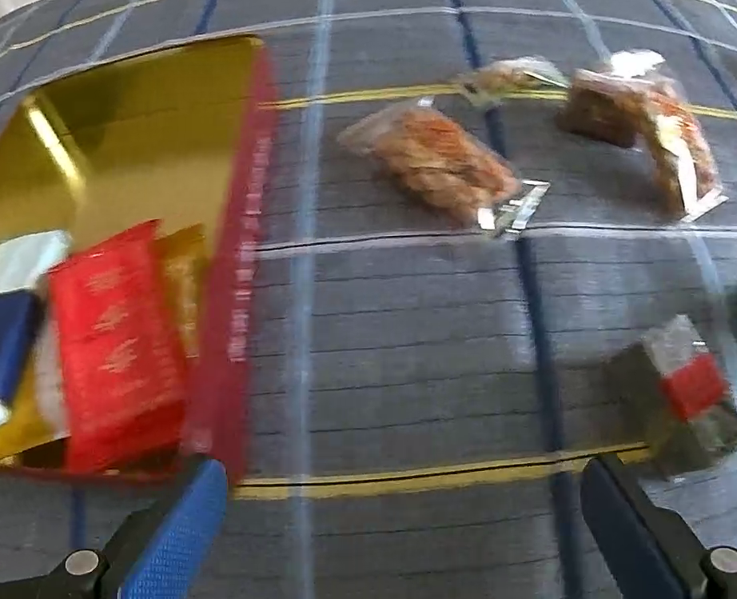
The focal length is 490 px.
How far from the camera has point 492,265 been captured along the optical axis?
0.716 ft

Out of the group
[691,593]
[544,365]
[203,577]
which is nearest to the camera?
[691,593]

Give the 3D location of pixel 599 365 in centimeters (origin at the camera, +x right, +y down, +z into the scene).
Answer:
(9.8, 2.8, 19.1)

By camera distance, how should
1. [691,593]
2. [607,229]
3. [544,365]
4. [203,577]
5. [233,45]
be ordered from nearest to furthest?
[691,593] → [203,577] → [544,365] → [607,229] → [233,45]

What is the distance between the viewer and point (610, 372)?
18.9 cm

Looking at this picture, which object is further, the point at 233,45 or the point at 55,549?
the point at 233,45

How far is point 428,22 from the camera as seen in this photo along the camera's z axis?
1.053 feet

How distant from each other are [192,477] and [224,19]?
0.38 m

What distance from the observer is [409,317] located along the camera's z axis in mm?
209

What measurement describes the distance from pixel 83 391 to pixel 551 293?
0.651ft

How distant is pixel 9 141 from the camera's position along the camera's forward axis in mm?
238

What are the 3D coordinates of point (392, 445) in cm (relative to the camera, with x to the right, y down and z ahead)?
(0.9, 5.6, 18.4)

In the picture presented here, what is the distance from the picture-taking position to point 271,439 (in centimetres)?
18.9

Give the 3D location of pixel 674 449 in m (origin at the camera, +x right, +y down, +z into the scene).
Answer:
(0.118, 0.057, 0.157)

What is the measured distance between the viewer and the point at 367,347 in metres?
0.20

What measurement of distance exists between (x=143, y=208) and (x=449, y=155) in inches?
6.57

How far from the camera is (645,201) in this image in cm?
23.3

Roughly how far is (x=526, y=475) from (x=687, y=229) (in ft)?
0.53

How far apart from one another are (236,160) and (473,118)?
14.3 centimetres

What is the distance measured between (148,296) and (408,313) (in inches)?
4.30

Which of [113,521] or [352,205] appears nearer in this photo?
[113,521]

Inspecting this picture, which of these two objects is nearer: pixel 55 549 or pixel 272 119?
pixel 55 549

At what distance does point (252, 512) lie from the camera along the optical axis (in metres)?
0.17
